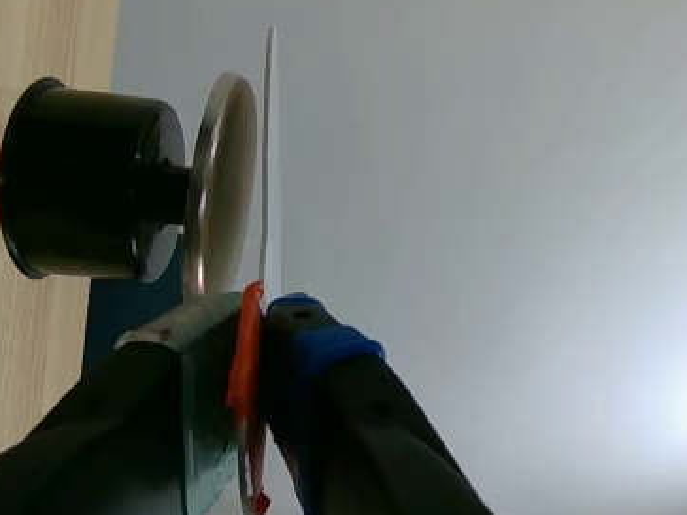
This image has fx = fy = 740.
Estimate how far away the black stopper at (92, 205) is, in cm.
14.2
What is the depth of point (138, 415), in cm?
9.0
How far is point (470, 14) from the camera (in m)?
1.034
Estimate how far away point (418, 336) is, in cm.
170.9
